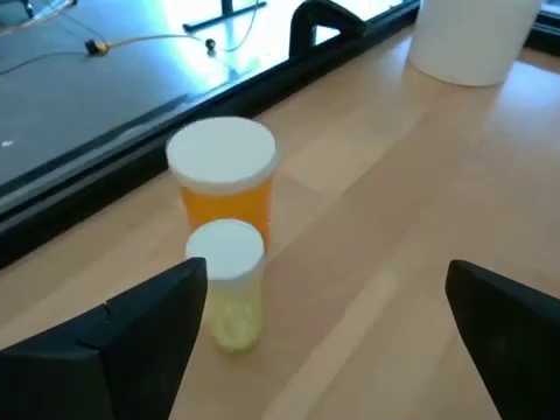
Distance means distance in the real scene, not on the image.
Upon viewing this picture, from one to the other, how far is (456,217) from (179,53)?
231.7 centimetres

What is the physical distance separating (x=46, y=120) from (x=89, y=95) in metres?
0.255

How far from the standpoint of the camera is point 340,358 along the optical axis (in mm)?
166

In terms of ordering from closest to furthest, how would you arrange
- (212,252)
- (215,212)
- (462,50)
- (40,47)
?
(212,252) < (215,212) < (462,50) < (40,47)

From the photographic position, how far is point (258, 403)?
0.501ft

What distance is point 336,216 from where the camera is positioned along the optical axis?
0.226 m

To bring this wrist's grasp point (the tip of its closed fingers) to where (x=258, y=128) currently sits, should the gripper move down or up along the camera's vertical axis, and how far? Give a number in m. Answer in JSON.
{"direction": "up", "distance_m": 0.056}

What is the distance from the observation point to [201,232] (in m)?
0.134

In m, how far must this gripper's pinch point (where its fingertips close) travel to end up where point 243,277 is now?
0.030

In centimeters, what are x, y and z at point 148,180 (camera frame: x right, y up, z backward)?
(-8.4, 1.9, -24.4)

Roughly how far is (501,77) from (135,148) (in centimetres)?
32.8

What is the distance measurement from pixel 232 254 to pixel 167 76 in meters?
2.129

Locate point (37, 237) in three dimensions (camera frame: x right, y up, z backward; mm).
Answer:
(-129, -15, -203)

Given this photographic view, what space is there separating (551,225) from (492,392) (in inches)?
7.27

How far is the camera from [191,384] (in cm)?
15.8

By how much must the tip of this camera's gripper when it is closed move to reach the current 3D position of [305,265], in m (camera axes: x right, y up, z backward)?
(0.000, -0.009, -0.092)

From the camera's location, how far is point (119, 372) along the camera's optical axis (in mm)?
64

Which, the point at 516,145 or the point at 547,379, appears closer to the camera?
the point at 547,379

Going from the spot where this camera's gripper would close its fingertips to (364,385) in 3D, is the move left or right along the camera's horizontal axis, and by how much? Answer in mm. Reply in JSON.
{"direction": "right", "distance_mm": 22}

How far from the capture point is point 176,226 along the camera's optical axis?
0.217 meters

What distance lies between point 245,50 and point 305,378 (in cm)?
239.7

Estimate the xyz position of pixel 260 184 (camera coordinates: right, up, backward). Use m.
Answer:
(-0.008, 0.010, -0.157)

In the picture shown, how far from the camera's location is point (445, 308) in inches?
7.23

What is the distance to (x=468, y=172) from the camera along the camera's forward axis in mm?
258

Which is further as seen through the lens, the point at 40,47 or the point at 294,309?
the point at 40,47

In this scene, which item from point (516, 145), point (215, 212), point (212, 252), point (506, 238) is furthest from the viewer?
point (516, 145)

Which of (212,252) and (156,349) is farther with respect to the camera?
(212,252)
